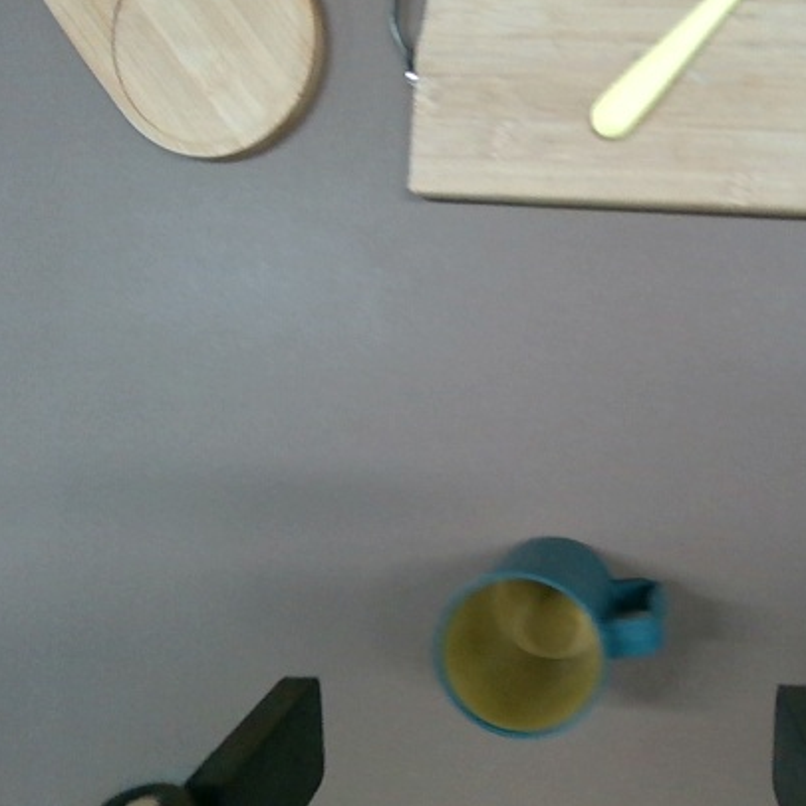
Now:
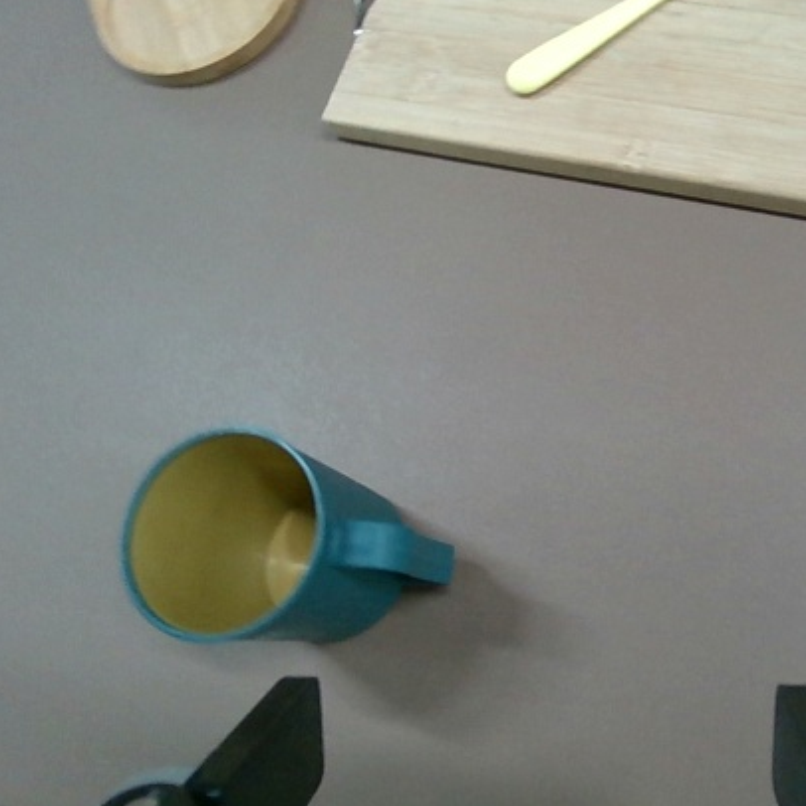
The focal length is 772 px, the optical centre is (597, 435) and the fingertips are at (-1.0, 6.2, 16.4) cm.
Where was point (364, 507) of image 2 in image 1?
[595, 586]
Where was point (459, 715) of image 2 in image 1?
[685, 695]
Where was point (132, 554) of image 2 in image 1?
[450, 683]
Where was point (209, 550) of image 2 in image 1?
[479, 656]
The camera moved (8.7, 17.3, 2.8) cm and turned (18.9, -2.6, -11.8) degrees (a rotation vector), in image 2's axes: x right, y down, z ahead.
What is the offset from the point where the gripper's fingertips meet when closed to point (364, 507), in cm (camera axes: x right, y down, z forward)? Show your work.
Match in image 1: (595, 586)
Lens distortion: small
Corrected for the turn = (595, 586) rotated by (-18.9, 2.6, 11.8) degrees = (569, 878)
Parallax in y = 878 − 507 = 371 px
Pixels from centre = 878 − 435 = 443 px
Depth = (focal length × move down − pixels from centre × move ahead) ÷ parallax = (772 × 17.3 − 443 × 2.8) ÷ 371 = (13355.6 − 1240.4) ÷ 371 = 12115.2 ÷ 371 = 32.7 cm
Right of the camera = (x − centre x) × depth ÷ focal length = (364 − 597) × 32.7 ÷ 772 = -9.9 cm
Down from the camera = (y − centre y) × depth ÷ focal length = (507 − 435) × 32.7 ÷ 772 = 3.0 cm
Offset = (right, down, depth) − fingertips = (-9.9, 3.0, 32.7) − (-1.0, 6.2, 16.4) = (-8.9, -3.2, 16.3) cm
Between the fingers? no
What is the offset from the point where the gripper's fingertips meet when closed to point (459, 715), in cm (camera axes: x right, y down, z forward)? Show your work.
Match in image 1: (685, 695)
Lens distortion: small
Corrected for the turn = (685, 695) rotated by (-18.9, 2.6, 11.8) degrees = (645, 1049)
Parallax in y = 1049 − 715 = 334 px
Pixels from centre = 1049 − 435 = 614 px
Depth = (focal length × move down − pixels from centre × move ahead) ÷ parallax = (772 × 17.3 − 614 × 2.8) ÷ 334 = (13355.6 − 1719.2) ÷ 334 = 11636.4 ÷ 334 = 34.8 cm
Right of the camera = (x − centre x) × depth ÷ focal length = (459 − 597) × 34.8 ÷ 772 = -6.2 cm
Down from the camera = (y − centre y) × depth ÷ focal length = (715 − 435) × 34.8 ÷ 772 = 12.6 cm
Offset = (right, down, depth) − fingertips = (-6.2, 12.6, 34.8) − (-1.0, 6.2, 16.4) = (-5.2, 6.4, 18.4) cm
Between the fingers? no
